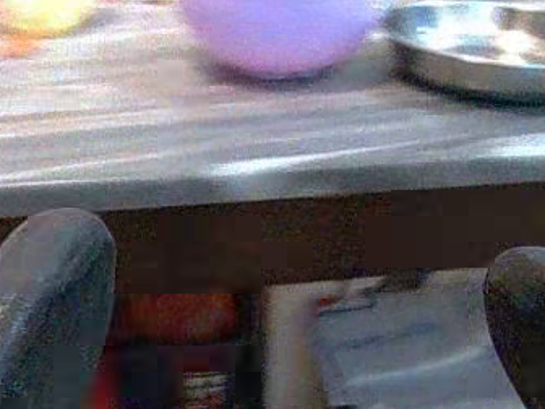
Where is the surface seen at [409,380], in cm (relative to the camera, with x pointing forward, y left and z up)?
(81.1, -17.0, -21.9)

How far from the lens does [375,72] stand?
426mm

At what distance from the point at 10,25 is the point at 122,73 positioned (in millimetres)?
124

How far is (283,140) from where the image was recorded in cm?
33.7

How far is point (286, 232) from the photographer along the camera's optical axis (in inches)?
13.08

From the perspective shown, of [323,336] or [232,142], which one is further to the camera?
[323,336]

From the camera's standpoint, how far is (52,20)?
0.475 m

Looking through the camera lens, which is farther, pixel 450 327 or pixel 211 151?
pixel 450 327

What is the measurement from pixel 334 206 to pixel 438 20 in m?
0.206

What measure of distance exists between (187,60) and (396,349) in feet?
1.765

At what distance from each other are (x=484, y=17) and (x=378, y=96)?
132 millimetres

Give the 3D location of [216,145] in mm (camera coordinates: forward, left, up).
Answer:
(330, 28, 30)

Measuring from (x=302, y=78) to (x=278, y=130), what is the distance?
0.081 metres

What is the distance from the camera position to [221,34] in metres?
0.376

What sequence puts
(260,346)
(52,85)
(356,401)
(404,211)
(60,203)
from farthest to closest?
1. (260,346)
2. (356,401)
3. (52,85)
4. (404,211)
5. (60,203)

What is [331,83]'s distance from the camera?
40.9 centimetres

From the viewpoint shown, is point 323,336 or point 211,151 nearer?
point 211,151

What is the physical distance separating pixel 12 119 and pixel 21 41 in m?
0.146

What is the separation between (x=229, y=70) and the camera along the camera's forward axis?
425 mm

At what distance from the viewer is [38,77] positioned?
41.0cm

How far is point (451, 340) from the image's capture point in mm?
861

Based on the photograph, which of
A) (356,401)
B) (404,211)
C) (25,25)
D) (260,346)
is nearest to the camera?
(404,211)

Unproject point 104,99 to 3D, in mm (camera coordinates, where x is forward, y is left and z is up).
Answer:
(381, 98, 61)
